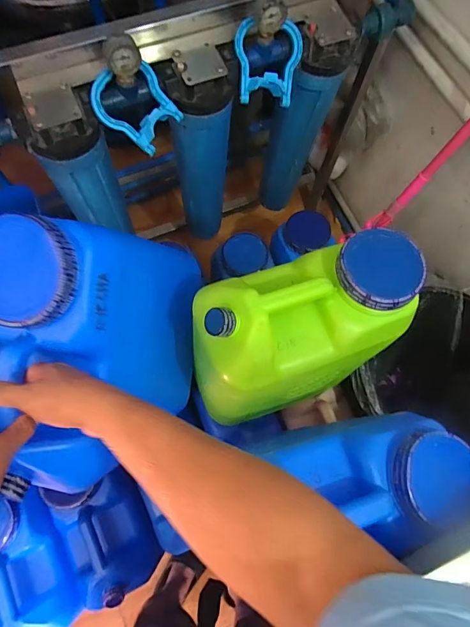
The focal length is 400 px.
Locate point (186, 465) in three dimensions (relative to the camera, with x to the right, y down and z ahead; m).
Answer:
(-0.036, 0.114, 0.299)

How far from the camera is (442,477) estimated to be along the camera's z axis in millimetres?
501

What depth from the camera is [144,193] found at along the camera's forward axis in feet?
4.762

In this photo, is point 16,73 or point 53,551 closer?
point 16,73

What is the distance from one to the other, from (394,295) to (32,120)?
0.603 meters

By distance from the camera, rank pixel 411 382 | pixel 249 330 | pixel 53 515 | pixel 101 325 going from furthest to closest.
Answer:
pixel 411 382 > pixel 53 515 > pixel 249 330 > pixel 101 325

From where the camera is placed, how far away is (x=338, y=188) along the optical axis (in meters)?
1.521

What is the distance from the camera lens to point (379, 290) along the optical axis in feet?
1.758

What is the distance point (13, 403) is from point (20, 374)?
0.081m

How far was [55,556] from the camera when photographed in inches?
33.68

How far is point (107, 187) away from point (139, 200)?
684 mm

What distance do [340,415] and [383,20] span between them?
0.827m

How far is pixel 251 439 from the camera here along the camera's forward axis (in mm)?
891

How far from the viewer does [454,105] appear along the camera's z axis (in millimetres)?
894

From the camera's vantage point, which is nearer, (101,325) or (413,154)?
(101,325)

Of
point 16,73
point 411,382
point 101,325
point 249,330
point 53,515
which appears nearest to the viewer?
point 101,325

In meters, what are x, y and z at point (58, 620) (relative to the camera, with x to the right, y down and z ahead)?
(-0.357, 0.621, 0.805)

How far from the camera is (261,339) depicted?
1.675 feet

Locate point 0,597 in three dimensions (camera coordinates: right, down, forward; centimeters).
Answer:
(-46.4, 56.4, 79.1)

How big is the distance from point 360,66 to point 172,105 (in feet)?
1.878

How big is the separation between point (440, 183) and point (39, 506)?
123.8 centimetres

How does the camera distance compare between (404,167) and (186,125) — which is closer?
(186,125)

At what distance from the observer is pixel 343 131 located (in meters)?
1.158
